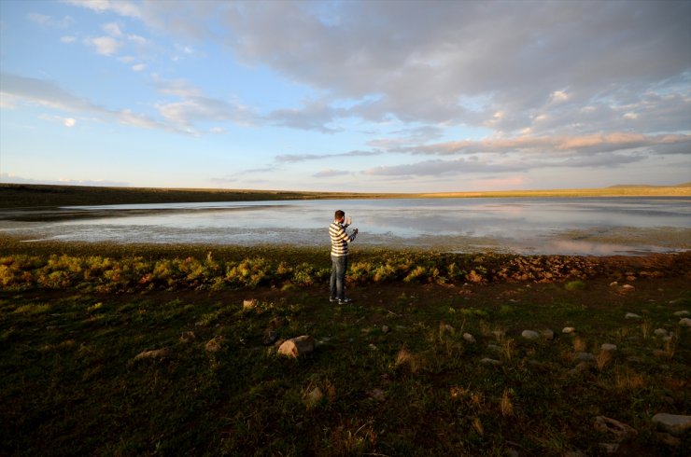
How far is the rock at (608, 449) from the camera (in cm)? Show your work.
Opposite edges: (597, 445), (620, 445)
True size ≈ 28.9 cm
Apparent size = 620 - 597 = 23 px
Focal length ≈ 320 px
Distance = focal length × true size / apparent size = 320 × 28.9 / 23 = 402.1 cm
